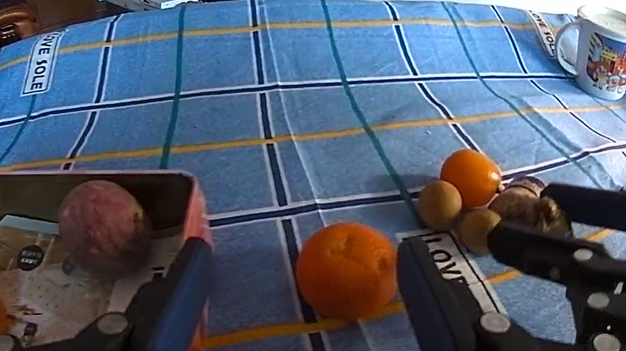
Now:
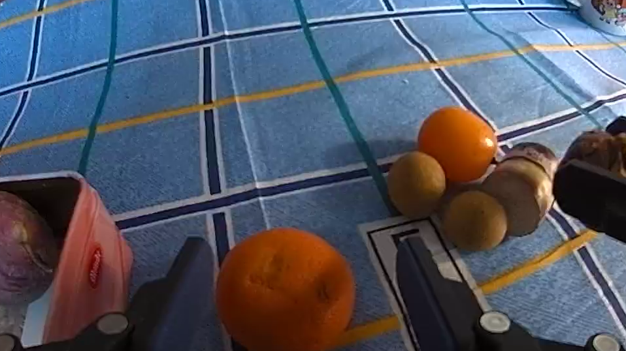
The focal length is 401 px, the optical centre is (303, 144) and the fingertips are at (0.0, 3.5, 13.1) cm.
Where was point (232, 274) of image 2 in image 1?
[314, 251]
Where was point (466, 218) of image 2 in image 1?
[478, 228]
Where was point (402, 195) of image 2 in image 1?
[429, 212]
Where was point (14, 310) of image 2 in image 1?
[101, 285]
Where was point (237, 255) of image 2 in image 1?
[316, 239]
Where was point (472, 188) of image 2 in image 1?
[481, 209]
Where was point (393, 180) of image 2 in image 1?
[422, 201]
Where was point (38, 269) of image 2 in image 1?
[141, 247]
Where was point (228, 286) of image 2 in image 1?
[311, 260]
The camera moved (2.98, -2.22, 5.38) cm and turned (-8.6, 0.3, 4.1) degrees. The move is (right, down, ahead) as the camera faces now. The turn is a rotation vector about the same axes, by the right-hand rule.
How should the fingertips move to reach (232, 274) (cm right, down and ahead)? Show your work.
Match in image 1: (314, 251)
Lens distortion: small
Corrected for the turn = (314, 251) rotated by (8.6, -0.3, -4.1) degrees = (317, 188)
Disparity in y = 188 - 274 = -86 px
Pixels from centre = 188 - 144 = 44 px
Depth = (focal length * move down - pixels from centre * move ahead) / disparity = (401 * (-2.22) - 44 * 5.38) / (-86) = (-890.22 - 236.72) / (-86) = -1126.94 / (-86) = 13.1 cm
Right of the camera ~ -2.4 cm
Down from the camera ~ 4.5 cm
From the fingertips = (right, down, depth) - fingertips = (-2.4, 4.5, 13.1) - (0.0, 3.5, 13.1) = (-2.4, 1.0, 0.0) cm
Between the fingers? maybe
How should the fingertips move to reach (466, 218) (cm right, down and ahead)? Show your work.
Match in image 1: (478, 228)
Lens distortion: large, but it mostly cancels out here
Corrected for the turn = (478, 228) rotated by (8.6, -0.3, -4.1) degrees = (476, 154)
Disparity in y = 154 - 218 = -64 px
Pixels from centre = 154 - 144 = 10 px
Depth = (focal length * move down - pixels from centre * move ahead) / disparity = (401 * (-2.22) - 10 * 5.38) / (-64) = (-890.22 - 53.8) / (-64) = -944.02 / (-64) = 14.8 cm
Right of the camera ~ 6.5 cm
Down from the camera ~ 3.0 cm
From the fingertips = (right, down, depth) - fingertips = (6.5, 3.0, 14.8) - (0.0, 3.5, 13.1) = (6.5, -0.5, 1.7) cm
Between the fingers? no
